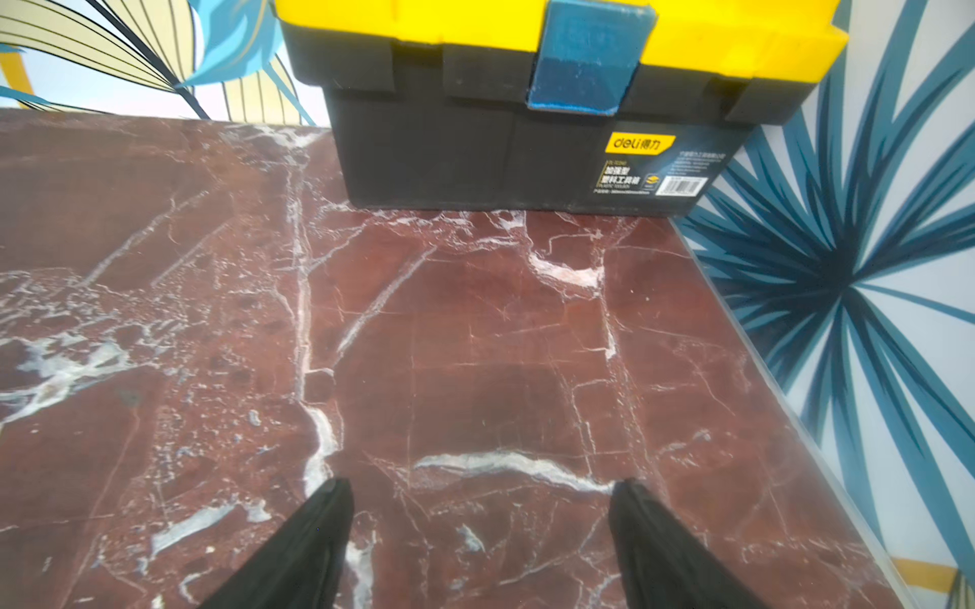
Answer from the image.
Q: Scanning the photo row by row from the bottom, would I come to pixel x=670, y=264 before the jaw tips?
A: no
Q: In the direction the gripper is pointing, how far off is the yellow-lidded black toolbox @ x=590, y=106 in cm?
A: 20.3 cm
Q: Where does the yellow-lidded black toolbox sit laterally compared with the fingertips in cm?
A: 7.4 cm to the right
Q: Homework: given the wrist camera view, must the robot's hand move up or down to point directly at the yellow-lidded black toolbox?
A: up
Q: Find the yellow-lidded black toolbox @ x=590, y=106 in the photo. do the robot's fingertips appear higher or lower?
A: lower
